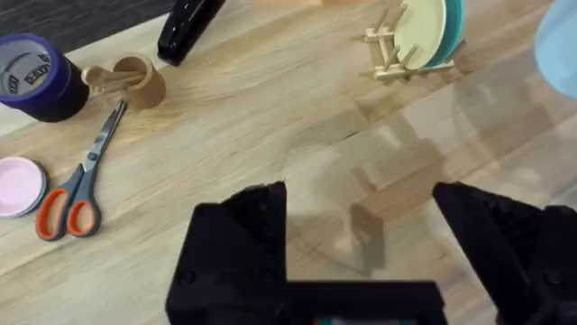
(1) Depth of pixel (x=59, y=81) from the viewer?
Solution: 42.2 cm
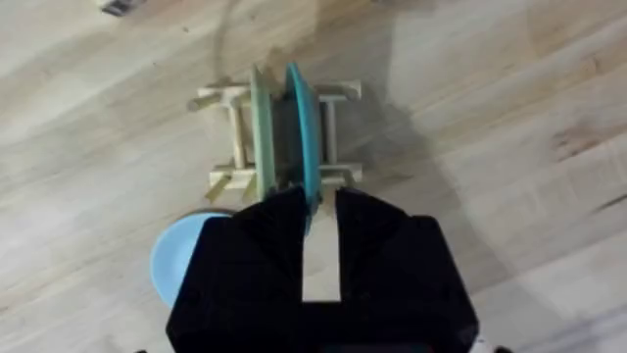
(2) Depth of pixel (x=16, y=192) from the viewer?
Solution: 31.4 cm
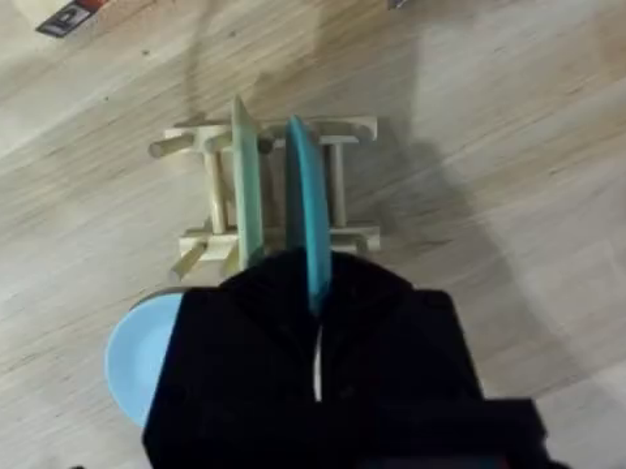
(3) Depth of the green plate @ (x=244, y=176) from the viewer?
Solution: 21.0 cm
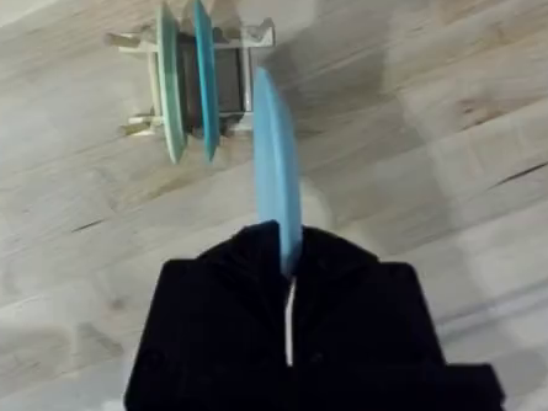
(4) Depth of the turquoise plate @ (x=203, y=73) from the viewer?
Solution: 28.3 cm
